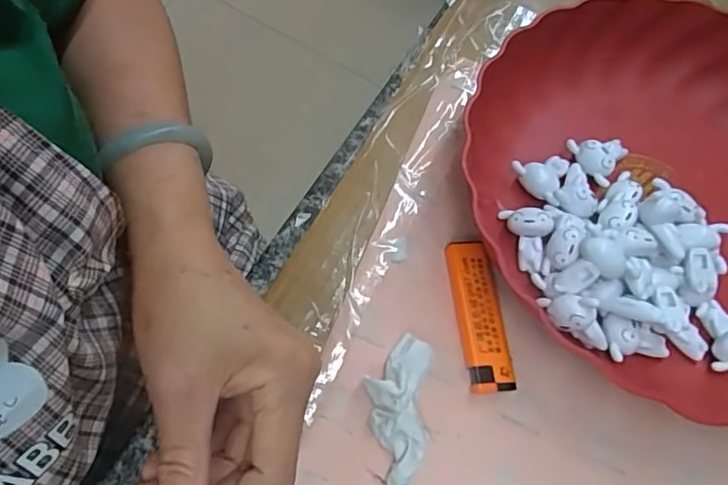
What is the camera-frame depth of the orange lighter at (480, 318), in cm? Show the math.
Edge pixels: (462, 241), (495, 392)
True size across the view ≈ 8.5 cm
Size in pixels = √((495 − 462)² + (392 − 241)²) = 155 px
Focal length ≈ 540 px
Depth = focal length × true size ÷ size in pixels = 540 × 8.5 ÷ 155 = 29.6 cm
